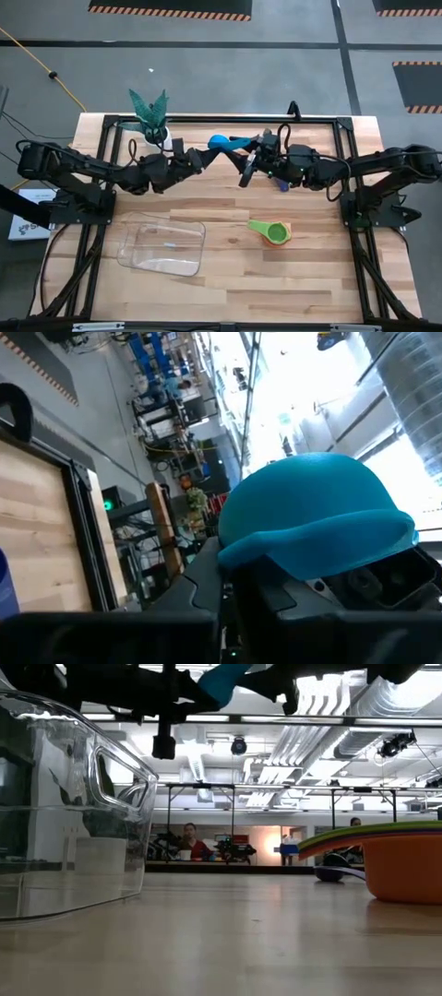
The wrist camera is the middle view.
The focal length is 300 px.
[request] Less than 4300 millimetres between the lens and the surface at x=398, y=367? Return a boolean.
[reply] true
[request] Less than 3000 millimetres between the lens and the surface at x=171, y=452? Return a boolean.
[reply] false
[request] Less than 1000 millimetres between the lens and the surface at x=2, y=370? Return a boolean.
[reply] false
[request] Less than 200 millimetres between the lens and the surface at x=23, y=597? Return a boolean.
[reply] false
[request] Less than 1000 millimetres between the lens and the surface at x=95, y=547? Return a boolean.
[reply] true
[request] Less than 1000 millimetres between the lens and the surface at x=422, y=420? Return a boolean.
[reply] false
